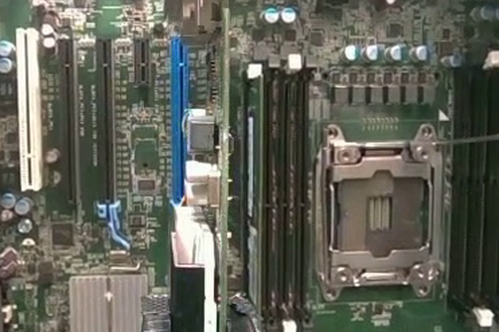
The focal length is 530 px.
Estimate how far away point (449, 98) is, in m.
0.306
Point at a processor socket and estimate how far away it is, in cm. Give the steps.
Position in the image: (379, 202)
Edge pixels: (379, 143), (379, 285)
Span in the image = 285 - 143 = 142 px
Real span ~ 8.3 cm
Distance = focal length * real span / span in the image = 530 * 8.3 / 142 = 31.0 cm
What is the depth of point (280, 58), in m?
0.291
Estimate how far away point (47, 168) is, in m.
0.294
